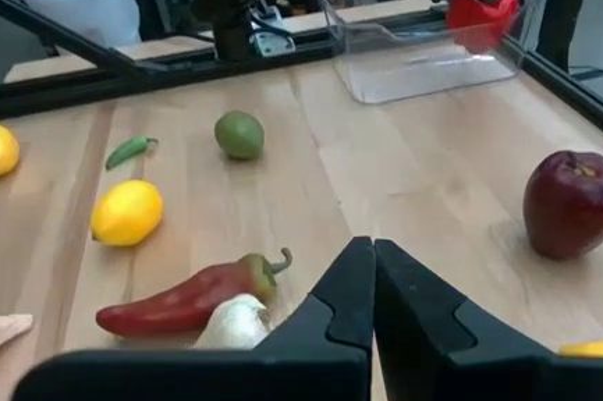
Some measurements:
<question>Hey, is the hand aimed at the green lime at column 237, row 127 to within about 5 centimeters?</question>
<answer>no</answer>
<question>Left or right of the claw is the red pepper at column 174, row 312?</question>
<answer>left</answer>
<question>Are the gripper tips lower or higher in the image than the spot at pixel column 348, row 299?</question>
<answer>higher</answer>
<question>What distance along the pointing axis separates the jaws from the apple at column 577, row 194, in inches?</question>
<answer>7.7 inches</answer>
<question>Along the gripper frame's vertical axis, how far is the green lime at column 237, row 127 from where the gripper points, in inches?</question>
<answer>down 2.4 inches</answer>
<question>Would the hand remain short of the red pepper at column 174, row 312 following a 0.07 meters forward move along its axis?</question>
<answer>yes</answer>
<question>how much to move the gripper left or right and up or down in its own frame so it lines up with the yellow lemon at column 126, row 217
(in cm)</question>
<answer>left 18.7 centimeters and down 11.0 centimeters</answer>
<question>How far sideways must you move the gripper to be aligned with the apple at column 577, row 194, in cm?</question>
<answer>right 15.7 centimeters</answer>
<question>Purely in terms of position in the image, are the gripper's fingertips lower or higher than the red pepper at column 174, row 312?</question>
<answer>higher</answer>
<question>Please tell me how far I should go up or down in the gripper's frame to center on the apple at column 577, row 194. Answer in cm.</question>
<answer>down 6.6 centimeters</answer>
